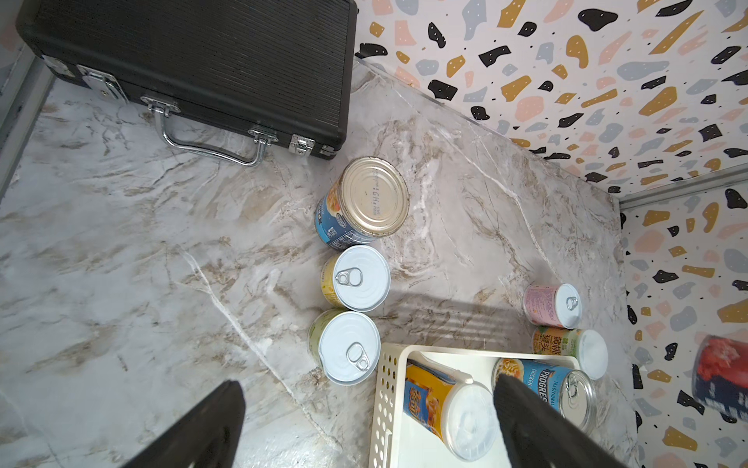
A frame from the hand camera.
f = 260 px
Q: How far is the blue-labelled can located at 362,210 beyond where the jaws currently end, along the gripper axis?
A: 19.7 cm.
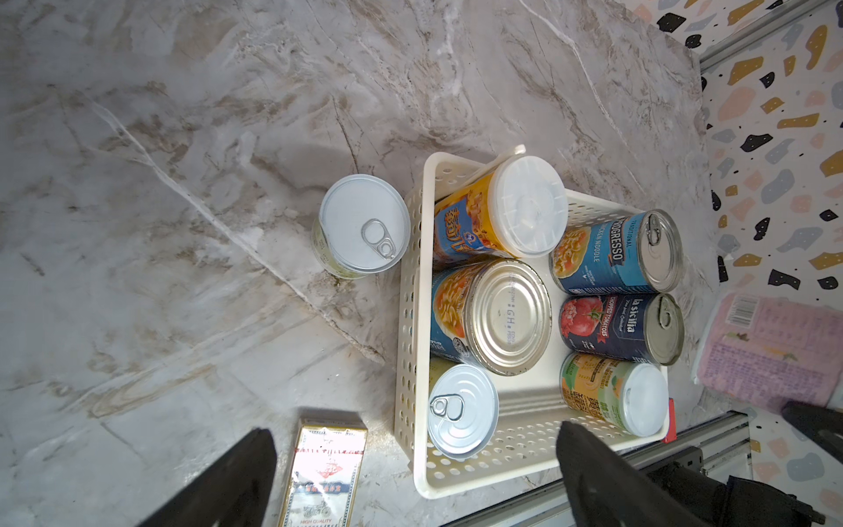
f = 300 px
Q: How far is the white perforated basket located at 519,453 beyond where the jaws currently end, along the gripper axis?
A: 11.7 cm.
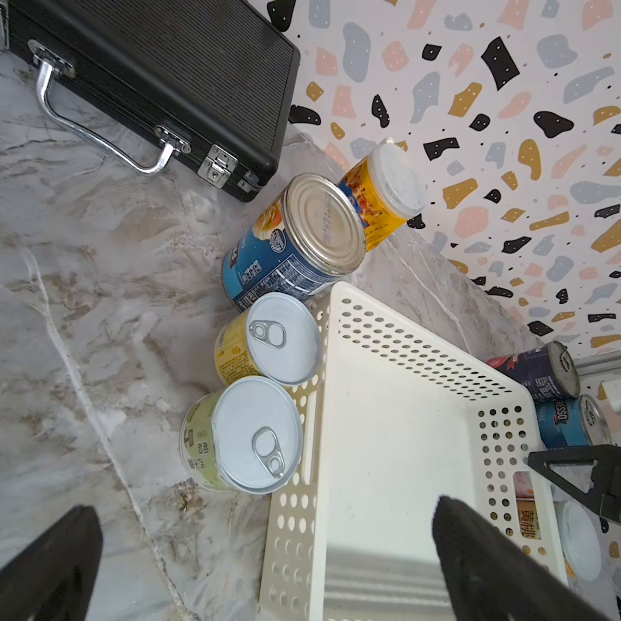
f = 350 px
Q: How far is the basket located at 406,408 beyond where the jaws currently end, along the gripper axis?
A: 27.8 cm.
